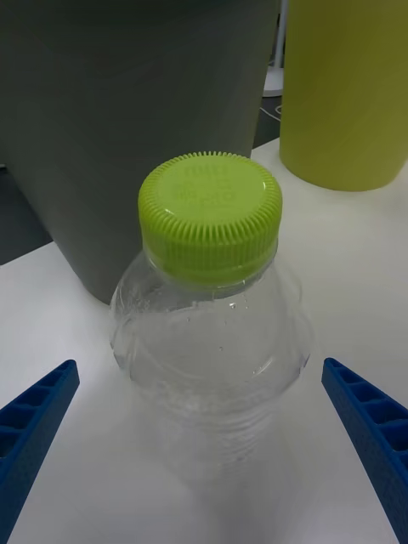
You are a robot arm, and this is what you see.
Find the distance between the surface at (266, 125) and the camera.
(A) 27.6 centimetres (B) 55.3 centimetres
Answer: (B) 55.3 centimetres
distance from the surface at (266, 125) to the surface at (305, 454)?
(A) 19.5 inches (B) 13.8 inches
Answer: (A) 19.5 inches
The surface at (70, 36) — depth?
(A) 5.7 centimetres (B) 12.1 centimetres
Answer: (B) 12.1 centimetres
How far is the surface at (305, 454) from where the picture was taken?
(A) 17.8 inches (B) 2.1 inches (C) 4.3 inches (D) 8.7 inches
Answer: (D) 8.7 inches
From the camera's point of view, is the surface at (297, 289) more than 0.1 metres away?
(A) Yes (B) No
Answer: (A) Yes
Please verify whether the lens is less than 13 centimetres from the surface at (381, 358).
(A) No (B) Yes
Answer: (A) No
